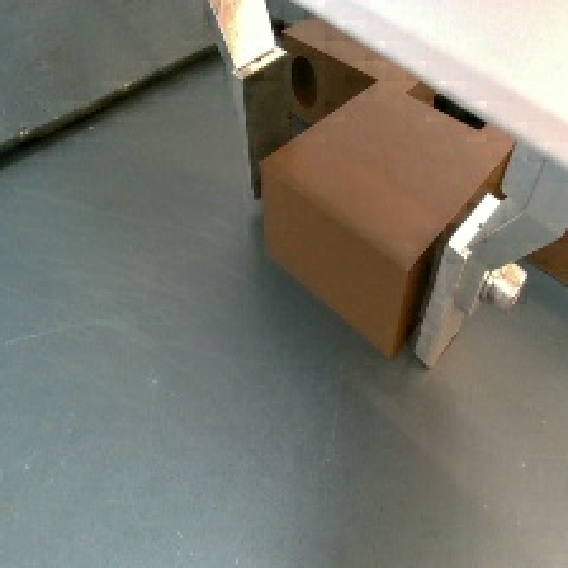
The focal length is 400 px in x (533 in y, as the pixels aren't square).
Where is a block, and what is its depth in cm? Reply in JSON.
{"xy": [356, 206], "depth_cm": 12.2}
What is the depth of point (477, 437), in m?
0.118
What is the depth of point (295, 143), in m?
0.142
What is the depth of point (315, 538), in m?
0.101
